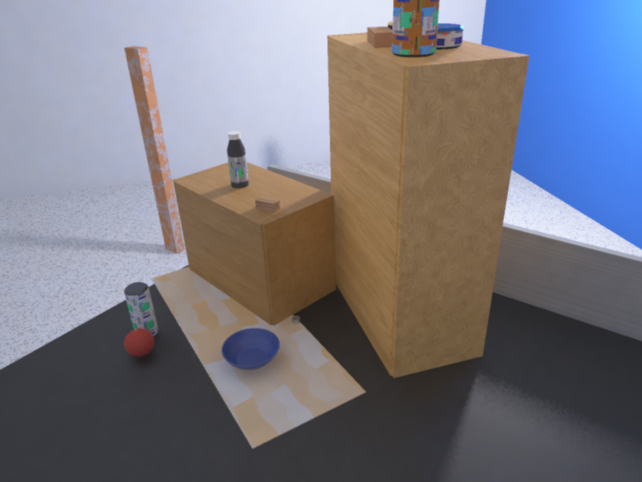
Prompt: What is the distance between the camera and point column 618, row 410?
Response: 980 mm

Prompt: How far from the camera would you say the bottle located at column 237, row 161 is?
Response: 1254 mm

Prompt: quick q: the block located at column 267, row 204 under 570 mm from the cam?
Response: no

Prompt: How far is the can located at column 140, row 307 from me, looking through this camera?
Response: 1163 mm

